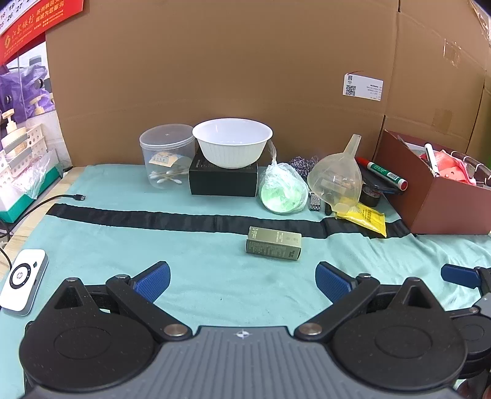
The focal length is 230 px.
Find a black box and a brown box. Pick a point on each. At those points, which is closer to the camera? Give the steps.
Black box: pixel (208, 179), depth ≈ 33.2 cm
Brown box: pixel (433, 205), depth ≈ 24.7 cm
Depths: 24.7 < 33.2
Answer: brown box
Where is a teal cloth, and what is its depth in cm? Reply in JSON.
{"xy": [220, 284], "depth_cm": 22.5}
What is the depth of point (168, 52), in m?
0.297
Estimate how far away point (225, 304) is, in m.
0.207
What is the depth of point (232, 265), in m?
0.246
